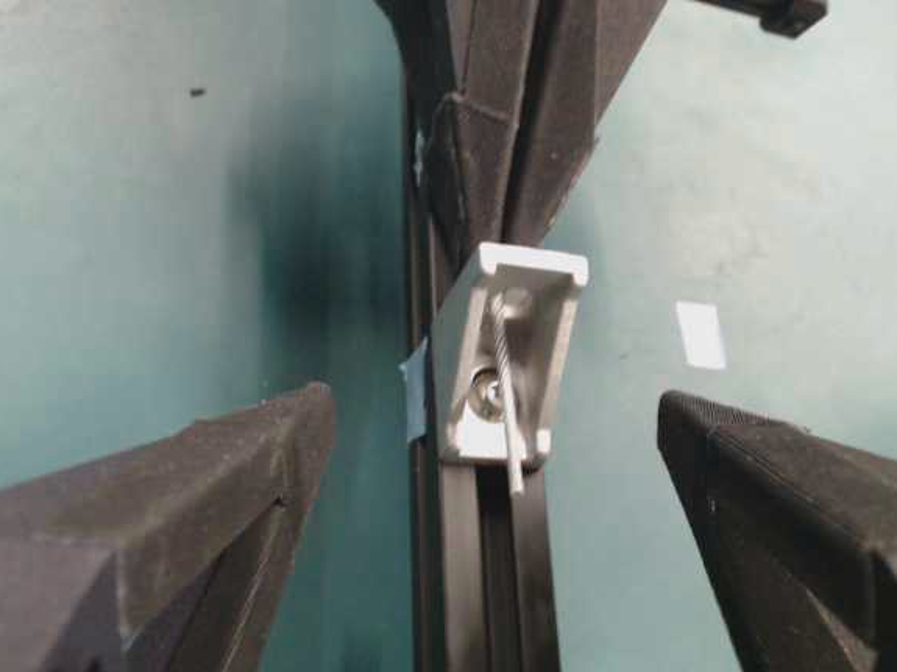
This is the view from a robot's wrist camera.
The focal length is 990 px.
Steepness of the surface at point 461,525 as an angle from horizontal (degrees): 1
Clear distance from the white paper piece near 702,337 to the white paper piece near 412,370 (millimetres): 77
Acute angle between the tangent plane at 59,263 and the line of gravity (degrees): 90
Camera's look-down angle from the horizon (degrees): 57
